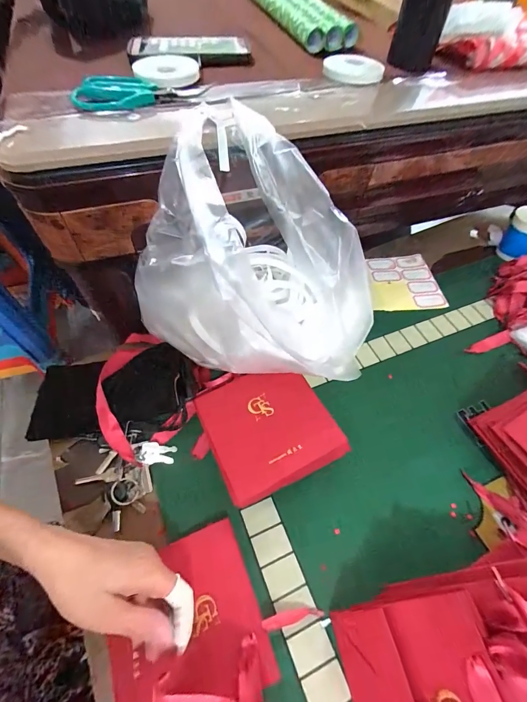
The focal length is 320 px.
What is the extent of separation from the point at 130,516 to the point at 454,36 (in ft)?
2.549

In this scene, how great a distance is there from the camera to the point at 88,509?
37.9cm

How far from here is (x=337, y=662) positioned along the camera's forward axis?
311 millimetres

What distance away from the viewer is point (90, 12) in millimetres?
584

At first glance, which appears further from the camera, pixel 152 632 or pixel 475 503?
pixel 475 503

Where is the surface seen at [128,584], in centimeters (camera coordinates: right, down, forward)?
(-11.1, 19.1, 26.5)

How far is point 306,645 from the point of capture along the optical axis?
31.6 centimetres

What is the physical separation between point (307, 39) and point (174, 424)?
58.3 centimetres

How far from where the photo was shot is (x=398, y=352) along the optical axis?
51.1 cm

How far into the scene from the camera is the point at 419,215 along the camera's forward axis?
0.559 m

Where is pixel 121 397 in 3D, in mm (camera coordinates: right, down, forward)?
(-184, 61, 421)

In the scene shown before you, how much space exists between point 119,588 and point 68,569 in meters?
0.043

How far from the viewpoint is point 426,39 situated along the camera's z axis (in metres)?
0.445

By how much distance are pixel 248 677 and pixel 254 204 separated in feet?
1.599

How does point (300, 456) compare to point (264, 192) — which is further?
point (300, 456)

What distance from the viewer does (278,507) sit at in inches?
15.06

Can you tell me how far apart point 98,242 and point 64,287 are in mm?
801

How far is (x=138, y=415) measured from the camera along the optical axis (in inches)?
16.45

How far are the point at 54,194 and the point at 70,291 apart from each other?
0.843 metres

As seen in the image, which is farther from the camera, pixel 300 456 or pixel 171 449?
pixel 171 449

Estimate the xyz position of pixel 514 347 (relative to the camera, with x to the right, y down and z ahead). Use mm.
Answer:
(393, -6, 510)

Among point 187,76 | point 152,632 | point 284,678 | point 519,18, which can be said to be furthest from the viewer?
point 519,18

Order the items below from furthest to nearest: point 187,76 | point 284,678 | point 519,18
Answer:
point 519,18 → point 187,76 → point 284,678
